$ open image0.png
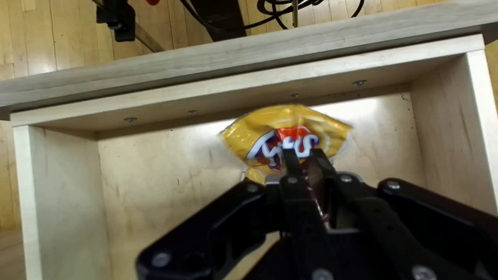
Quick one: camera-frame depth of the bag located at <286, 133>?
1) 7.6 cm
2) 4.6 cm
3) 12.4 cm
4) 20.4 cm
4
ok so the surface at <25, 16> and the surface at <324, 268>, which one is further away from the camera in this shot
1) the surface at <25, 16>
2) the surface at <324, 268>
1
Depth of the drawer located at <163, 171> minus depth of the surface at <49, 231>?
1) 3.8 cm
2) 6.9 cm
2
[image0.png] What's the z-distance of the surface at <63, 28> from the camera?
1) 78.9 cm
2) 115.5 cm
2
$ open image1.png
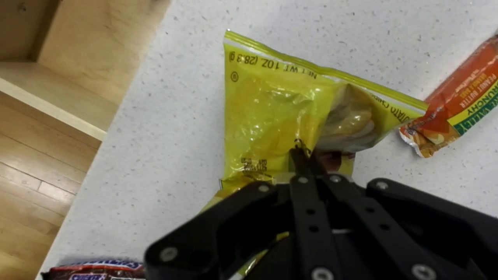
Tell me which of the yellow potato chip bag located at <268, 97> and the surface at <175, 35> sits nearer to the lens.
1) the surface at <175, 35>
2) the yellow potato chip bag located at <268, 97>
2
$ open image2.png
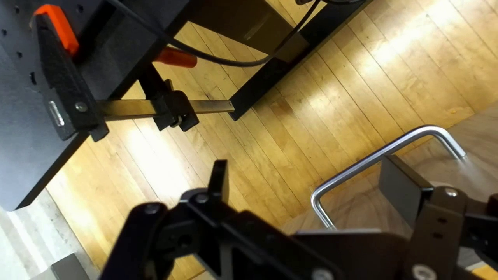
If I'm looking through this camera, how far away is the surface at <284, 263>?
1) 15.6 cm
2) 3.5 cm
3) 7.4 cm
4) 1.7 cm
3
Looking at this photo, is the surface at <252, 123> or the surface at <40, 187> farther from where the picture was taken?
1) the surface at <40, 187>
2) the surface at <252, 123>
2
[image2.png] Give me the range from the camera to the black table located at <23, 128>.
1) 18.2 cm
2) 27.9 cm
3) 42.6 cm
2
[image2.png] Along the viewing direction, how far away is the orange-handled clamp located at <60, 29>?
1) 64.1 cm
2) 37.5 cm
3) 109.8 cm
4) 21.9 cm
4
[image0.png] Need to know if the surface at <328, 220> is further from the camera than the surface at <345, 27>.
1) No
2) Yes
1
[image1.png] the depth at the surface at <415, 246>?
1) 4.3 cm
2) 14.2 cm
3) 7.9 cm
3
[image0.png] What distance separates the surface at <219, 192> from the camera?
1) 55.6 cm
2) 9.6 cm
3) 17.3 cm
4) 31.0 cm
4
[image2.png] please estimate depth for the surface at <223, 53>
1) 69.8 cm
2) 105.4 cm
2
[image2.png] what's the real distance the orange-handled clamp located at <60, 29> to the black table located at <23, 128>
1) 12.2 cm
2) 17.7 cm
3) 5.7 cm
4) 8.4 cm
1
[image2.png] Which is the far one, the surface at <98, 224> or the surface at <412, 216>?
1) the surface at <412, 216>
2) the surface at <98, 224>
2
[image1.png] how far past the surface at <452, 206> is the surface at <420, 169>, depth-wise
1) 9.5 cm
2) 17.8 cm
2
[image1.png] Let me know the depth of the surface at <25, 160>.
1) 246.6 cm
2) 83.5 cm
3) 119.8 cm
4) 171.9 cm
3
